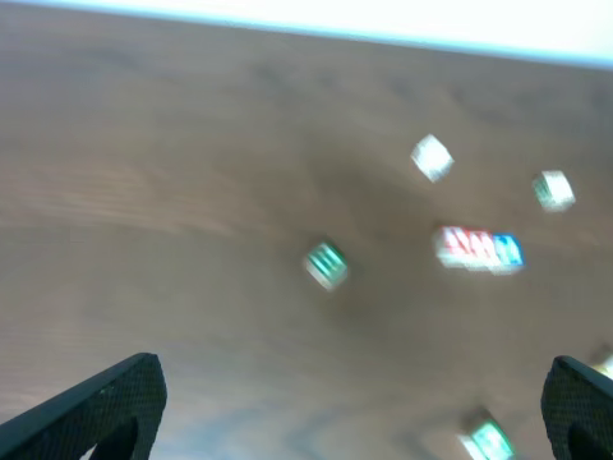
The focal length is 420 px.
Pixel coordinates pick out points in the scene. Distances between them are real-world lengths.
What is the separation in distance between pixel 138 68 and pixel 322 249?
358 mm

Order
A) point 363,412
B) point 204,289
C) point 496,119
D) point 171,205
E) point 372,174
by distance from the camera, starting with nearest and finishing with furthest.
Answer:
point 363,412 → point 204,289 → point 171,205 → point 372,174 → point 496,119

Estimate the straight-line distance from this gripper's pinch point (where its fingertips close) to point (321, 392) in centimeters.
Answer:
35.2

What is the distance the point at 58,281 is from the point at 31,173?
0.142 metres

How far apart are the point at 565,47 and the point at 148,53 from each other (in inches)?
25.67

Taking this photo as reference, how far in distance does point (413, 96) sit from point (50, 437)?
1.986 feet

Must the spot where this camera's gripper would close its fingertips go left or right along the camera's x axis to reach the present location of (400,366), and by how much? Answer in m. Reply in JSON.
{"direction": "right", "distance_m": 0.091}

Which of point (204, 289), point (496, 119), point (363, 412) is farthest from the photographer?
point (496, 119)

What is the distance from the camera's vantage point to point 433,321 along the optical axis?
17.92 inches

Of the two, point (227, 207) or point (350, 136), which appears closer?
point (227, 207)

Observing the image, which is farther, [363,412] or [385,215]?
[385,215]

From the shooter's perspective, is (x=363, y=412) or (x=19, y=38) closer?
(x=363, y=412)

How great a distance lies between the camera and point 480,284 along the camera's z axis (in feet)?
1.561

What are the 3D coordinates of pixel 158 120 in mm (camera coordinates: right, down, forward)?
(-186, -139, 550)

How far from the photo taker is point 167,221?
491 millimetres

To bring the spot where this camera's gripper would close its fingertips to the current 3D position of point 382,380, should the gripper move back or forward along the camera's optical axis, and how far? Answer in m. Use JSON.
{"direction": "forward", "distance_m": 0.333}

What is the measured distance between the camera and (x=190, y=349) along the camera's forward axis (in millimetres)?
434

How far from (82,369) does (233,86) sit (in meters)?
0.386

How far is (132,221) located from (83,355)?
14.8 cm

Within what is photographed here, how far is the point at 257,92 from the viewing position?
1.899 ft

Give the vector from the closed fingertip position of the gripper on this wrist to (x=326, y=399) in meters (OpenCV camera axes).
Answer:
(0.011, 0.137, 0.323)

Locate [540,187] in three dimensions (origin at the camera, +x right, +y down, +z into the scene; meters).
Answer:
(0.313, -0.057, 0.522)

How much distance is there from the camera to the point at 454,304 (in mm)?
464

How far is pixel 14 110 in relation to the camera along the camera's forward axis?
54.3 cm

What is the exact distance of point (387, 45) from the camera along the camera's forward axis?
24.96 inches

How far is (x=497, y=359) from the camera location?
17.32 inches

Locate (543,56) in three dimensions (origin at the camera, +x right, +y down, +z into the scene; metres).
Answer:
(0.394, -0.289, 0.648)
